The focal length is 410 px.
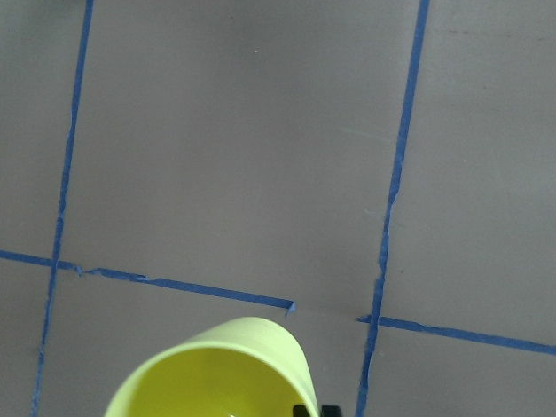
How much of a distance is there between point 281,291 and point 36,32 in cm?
45.4

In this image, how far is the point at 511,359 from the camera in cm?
43.0

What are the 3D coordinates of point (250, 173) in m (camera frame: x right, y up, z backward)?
(-0.032, 0.041, -0.479)

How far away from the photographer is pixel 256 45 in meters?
0.481

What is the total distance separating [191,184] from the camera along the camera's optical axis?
49.0cm

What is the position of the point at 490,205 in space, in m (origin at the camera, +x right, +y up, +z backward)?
(0.227, 0.003, -0.437)

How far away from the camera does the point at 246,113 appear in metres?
0.481

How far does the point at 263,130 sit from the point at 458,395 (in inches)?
14.16

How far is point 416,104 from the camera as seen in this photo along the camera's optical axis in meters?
0.452

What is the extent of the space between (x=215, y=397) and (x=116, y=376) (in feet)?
1.154

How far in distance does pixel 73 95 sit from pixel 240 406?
45.7cm

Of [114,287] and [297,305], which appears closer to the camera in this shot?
[297,305]

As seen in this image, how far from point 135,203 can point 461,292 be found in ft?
1.273

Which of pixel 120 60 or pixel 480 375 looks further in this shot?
pixel 120 60

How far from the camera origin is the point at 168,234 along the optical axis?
1.616 feet

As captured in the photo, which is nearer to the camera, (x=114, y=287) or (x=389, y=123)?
(x=389, y=123)

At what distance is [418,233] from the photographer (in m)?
0.448

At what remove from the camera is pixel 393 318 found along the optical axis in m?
0.450

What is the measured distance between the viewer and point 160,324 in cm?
49.1

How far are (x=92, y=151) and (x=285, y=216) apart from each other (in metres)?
0.256

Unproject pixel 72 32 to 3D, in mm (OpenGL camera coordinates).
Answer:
(-261, 224, -519)
